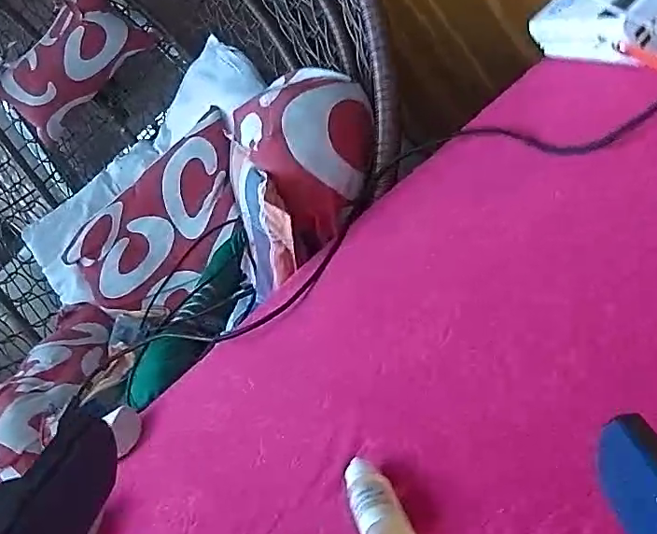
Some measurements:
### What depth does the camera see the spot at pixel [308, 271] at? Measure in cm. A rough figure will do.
51 centimetres.

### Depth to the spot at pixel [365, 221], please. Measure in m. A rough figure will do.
0.51 metres.

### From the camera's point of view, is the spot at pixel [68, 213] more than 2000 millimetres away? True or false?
False.

